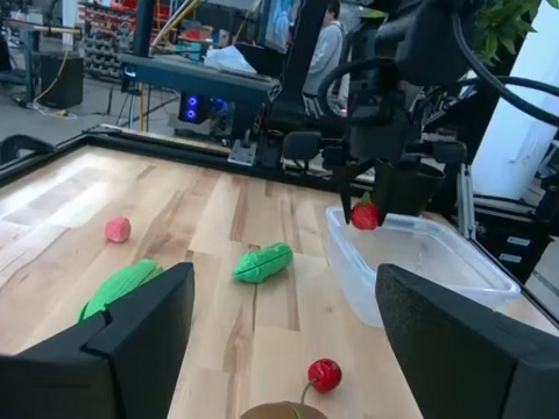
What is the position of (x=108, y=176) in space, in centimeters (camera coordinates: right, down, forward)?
(-28.0, -5.4, 59.8)

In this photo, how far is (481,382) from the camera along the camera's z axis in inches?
2.68

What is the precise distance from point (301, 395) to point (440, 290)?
0.766ft

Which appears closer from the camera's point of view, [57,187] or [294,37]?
[57,187]

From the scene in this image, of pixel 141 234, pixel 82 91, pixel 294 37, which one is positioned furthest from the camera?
pixel 82 91

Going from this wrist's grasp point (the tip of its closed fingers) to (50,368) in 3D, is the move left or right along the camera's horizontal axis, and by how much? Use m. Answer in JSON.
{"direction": "left", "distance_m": 0.028}

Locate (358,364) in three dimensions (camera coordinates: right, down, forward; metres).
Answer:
(0.068, 0.137, 0.334)

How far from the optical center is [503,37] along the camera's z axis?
0.54 meters

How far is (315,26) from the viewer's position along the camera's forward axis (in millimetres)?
620

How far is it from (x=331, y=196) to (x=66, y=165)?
47.3 centimetres

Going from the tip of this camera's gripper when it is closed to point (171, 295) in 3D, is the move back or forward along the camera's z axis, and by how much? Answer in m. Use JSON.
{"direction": "back", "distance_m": 0.028}

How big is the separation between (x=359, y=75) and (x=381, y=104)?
4.9 cm

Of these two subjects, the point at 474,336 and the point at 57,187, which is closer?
the point at 474,336

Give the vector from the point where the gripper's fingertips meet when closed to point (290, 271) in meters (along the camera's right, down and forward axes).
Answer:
(0.010, 0.055, 0.348)

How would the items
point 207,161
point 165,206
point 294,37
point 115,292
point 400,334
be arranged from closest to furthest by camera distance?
1. point 400,334
2. point 115,292
3. point 165,206
4. point 294,37
5. point 207,161

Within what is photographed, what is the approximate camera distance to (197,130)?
3.52m

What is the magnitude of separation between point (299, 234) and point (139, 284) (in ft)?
0.96

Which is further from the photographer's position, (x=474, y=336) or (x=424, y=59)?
(x=424, y=59)

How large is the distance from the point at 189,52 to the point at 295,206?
0.85m

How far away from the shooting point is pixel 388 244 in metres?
0.54

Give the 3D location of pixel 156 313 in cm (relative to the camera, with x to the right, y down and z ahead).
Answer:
(-2.5, 2.1, 7.3)

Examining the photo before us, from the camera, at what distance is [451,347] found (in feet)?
0.25

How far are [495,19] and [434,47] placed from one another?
31.8cm

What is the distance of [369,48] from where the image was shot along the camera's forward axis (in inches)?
14.79

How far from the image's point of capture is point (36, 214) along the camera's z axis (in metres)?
0.43

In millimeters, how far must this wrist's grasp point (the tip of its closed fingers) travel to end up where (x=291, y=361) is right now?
231

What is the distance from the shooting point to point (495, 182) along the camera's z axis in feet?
12.36
